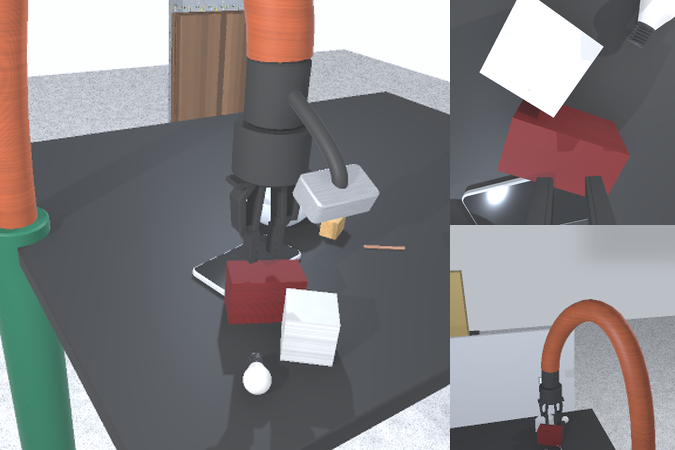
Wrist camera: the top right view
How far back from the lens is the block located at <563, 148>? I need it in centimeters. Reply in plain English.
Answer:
The distance from the camera to the block located at <563, 148> is 14.8 cm.
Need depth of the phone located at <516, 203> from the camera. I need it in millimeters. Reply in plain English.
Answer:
The phone located at <516, 203> appears at a camera distance of 230 mm.
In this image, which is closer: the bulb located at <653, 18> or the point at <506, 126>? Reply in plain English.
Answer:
Of the two, the bulb located at <653, 18> and the point at <506, 126>, the one nearest the camera is the bulb located at <653, 18>.
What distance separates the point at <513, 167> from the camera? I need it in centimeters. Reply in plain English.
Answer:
The camera sees the point at <513, 167> at a depth of 15.5 cm.
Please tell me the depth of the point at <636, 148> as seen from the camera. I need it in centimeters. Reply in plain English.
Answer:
The point at <636, 148> sits 21.1 cm from the camera.
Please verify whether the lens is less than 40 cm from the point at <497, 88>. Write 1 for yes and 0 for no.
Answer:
1
